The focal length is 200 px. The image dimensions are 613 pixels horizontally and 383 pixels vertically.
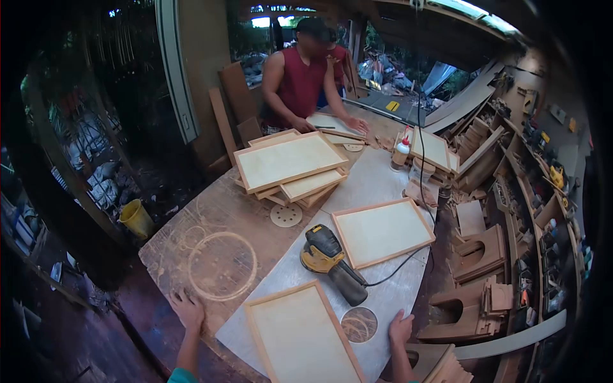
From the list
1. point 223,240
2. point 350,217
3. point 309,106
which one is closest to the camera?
point 223,240

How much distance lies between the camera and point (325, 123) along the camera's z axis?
114.2 centimetres

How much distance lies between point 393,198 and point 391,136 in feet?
1.922

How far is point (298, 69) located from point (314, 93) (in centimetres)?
21.2

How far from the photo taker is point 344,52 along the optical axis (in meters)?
1.837

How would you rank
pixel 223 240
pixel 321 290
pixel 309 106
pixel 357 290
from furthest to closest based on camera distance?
pixel 309 106 → pixel 223 240 → pixel 321 290 → pixel 357 290

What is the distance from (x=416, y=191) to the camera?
2.658 ft

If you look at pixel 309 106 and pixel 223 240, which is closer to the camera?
pixel 223 240

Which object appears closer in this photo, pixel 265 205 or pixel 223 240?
pixel 223 240

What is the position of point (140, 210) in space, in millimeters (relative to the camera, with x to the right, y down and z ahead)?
(-1462, 83, 1389)

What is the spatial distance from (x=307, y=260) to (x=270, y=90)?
37.52 inches

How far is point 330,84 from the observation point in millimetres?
1095

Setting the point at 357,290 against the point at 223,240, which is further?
the point at 223,240

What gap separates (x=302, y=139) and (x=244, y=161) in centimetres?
26.9

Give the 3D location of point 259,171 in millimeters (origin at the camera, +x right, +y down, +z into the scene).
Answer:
(-135, -102, 671)

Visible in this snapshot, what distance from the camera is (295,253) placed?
0.643m

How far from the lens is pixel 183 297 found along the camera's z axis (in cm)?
49.4

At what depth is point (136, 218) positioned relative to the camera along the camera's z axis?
141.6cm

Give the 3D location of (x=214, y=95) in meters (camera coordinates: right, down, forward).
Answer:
(-0.761, -0.961, 1.490)

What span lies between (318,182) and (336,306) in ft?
1.391

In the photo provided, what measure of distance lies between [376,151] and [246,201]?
2.503 feet

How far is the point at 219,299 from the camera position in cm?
53.3

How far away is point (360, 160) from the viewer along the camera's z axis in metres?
0.984
